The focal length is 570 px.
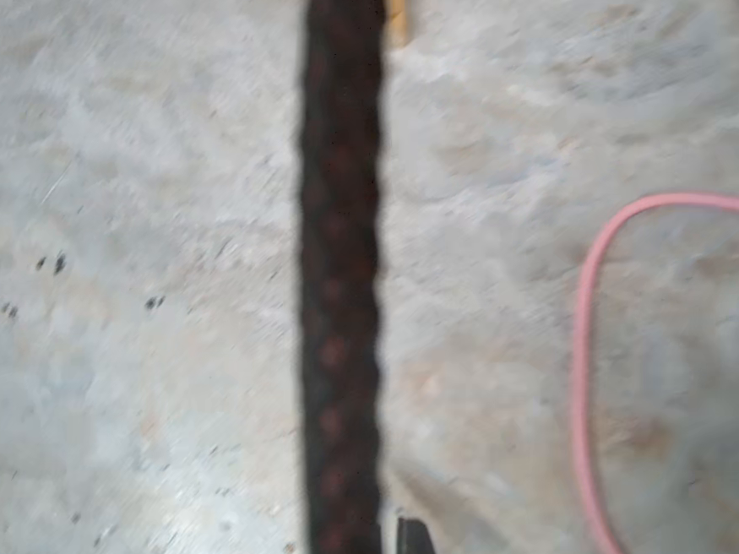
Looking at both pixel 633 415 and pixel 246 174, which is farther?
pixel 246 174

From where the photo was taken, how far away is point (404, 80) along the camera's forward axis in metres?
0.228

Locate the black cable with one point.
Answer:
(345, 127)

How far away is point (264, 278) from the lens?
224mm

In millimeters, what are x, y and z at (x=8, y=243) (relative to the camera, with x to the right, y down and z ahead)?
(-154, -15, 249)

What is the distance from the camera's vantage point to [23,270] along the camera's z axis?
0.805 ft

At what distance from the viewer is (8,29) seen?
0.896ft

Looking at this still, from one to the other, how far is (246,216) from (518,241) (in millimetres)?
107

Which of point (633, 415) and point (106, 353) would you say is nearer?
point (633, 415)

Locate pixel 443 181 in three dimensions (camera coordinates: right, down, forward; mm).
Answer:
(29, -34, 217)

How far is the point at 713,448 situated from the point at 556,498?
0.052m

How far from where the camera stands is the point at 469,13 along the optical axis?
22.9cm

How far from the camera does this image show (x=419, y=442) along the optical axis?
201mm

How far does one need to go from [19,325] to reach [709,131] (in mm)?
279

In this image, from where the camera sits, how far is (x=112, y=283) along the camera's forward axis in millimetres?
236

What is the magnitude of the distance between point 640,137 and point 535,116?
3.9 cm

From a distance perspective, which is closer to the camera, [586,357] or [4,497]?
[586,357]

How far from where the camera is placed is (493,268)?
0.207 m
